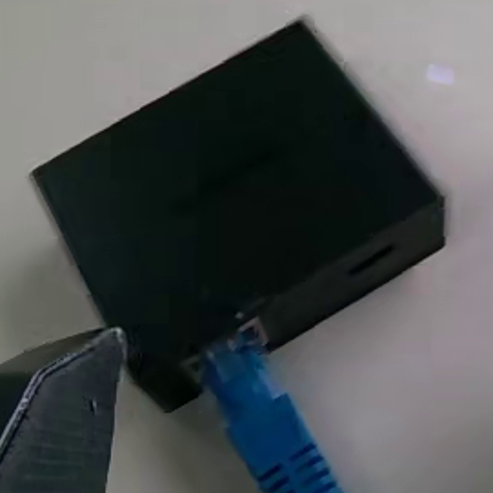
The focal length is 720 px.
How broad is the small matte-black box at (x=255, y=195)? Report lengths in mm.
That'd be about 56 mm.

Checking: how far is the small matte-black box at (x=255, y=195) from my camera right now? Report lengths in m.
Roughly 0.119 m from the viewpoint.

